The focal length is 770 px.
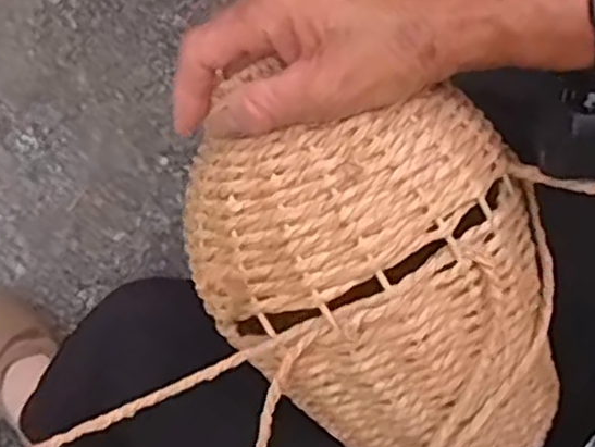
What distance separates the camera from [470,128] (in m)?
0.363

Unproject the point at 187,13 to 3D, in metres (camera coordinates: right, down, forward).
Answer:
(-0.155, -0.297, 1.092)

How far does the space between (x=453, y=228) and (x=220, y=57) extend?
126 mm

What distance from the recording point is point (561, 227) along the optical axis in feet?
1.553

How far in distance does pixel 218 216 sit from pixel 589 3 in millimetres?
189

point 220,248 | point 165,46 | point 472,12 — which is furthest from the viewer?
point 165,46

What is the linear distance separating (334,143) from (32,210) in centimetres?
74.2

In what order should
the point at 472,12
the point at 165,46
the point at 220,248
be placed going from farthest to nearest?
the point at 165,46
the point at 220,248
the point at 472,12

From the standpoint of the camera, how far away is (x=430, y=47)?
0.321 metres

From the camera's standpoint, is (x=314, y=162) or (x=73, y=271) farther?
(x=73, y=271)

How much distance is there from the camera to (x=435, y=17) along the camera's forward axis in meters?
0.317

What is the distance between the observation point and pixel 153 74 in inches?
41.19

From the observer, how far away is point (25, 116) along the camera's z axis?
104.8cm

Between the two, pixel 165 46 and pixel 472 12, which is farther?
pixel 165 46

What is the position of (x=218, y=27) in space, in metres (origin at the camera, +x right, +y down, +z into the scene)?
(-0.033, -0.082, 0.324)

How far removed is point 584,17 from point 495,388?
7.08 inches

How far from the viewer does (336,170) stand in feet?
1.092

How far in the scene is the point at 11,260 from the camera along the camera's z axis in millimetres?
967

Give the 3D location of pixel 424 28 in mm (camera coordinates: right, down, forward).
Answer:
(53, -82, 317)

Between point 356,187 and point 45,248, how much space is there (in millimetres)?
719

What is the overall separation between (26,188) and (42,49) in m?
0.211

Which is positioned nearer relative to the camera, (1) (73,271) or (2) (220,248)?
(2) (220,248)

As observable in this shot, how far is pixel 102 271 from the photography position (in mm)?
944
